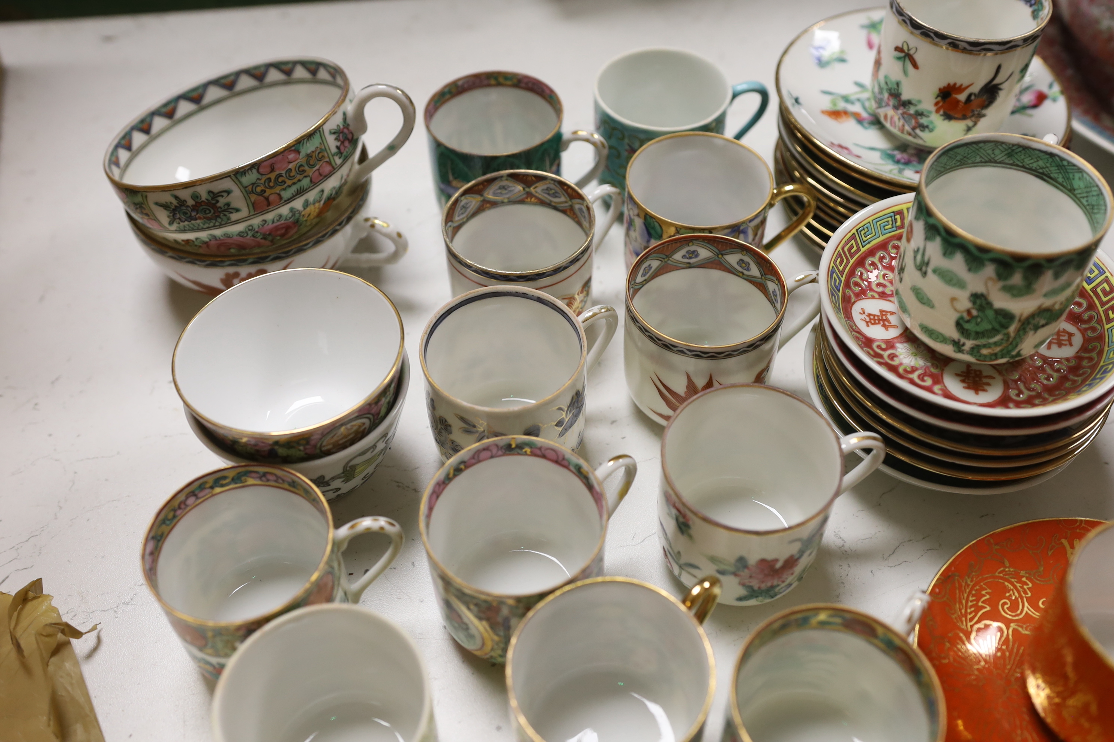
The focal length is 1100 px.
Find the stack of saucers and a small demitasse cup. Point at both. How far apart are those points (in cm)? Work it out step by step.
Stack of saucers: pixel (852, 126), depth ≈ 42.0 cm
Small demitasse cup: pixel (249, 555), depth ≈ 34.4 cm
Gap across the image ≈ 25.8 cm
Depth gap = 42.0 − 34.4 = 7.6 cm
Distance = √(gap across the image² + depth gap²) = √(25.8² + 7.6²) = 26.9 cm
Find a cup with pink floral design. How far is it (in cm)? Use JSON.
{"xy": [751, 488], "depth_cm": 36.2}
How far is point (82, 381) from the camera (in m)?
0.407
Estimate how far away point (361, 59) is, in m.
0.538
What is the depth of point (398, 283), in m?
0.439
